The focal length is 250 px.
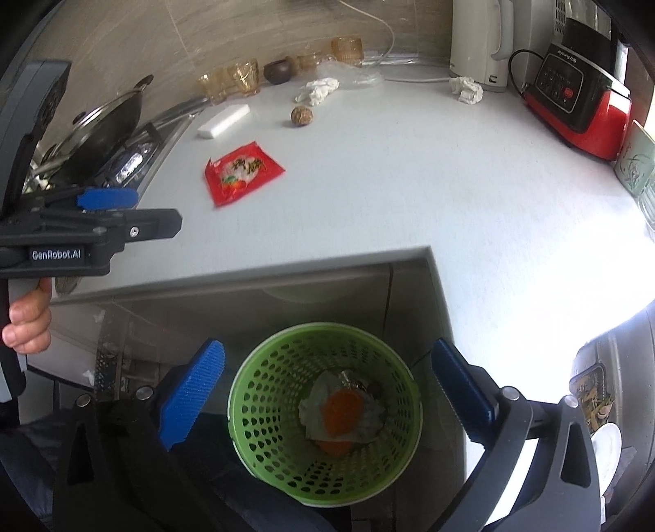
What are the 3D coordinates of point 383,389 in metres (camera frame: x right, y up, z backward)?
(0.122, -0.255, -0.487)

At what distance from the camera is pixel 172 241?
26.6 centimetres

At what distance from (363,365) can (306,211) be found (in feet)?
1.163

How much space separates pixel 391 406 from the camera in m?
0.431

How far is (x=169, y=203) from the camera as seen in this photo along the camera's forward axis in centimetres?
31.1

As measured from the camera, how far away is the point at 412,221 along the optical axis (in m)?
0.219

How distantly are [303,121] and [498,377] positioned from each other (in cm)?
39.0

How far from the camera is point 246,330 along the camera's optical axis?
16.54 inches

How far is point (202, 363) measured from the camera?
0.294 ft

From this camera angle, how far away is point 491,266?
7.22 inches

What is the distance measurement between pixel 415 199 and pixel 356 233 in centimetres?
7.2

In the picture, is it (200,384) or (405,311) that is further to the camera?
(405,311)

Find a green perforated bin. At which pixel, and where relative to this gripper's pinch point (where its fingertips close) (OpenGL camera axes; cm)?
(323, 413), offset (-0.7, -25.2, -32.0)

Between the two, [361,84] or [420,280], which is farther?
[361,84]

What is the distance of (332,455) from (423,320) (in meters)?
0.348

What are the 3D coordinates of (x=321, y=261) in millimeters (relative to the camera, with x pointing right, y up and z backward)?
(-4, 7, -219)

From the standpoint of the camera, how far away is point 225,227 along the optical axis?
0.842 ft

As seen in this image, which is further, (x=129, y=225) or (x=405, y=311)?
(x=405, y=311)
